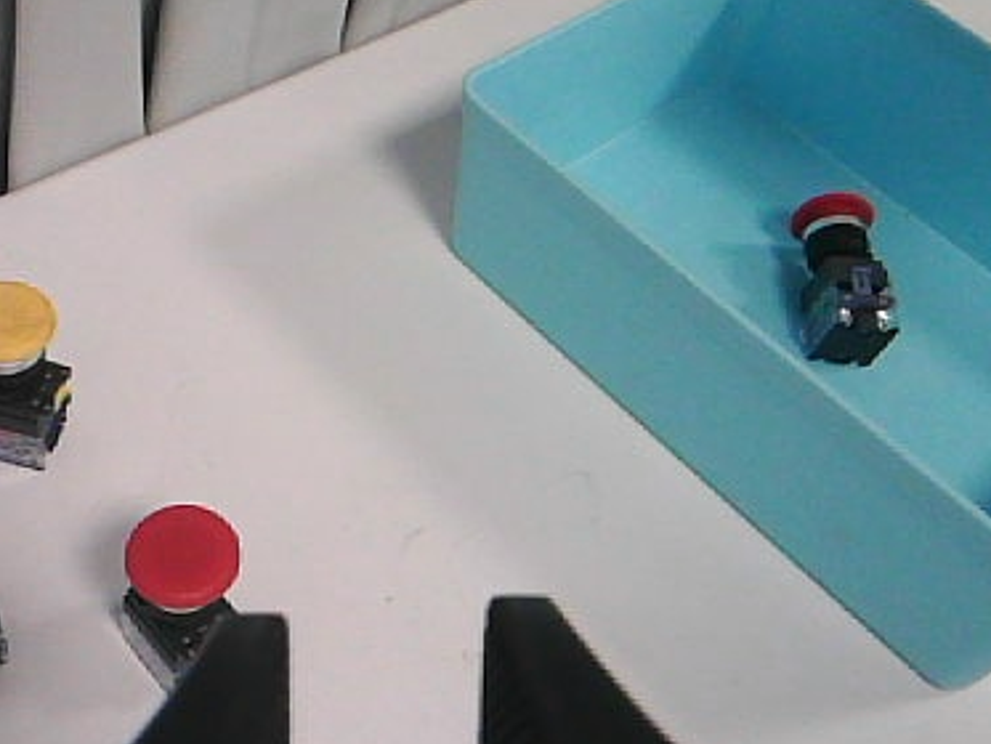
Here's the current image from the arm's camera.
Query: gripper aperture needed for the red-capped button at <181, 548>?
(a) 2 centimetres
(b) 4 centimetres
(c) 7 centimetres
(d) 14 centimetres
Result: b
Query: So how far away from us is the red-capped button at <181, 548> in this picture?
(a) 146 centimetres
(b) 80 centimetres
(c) 44 centimetres
(d) 267 centimetres
Result: c
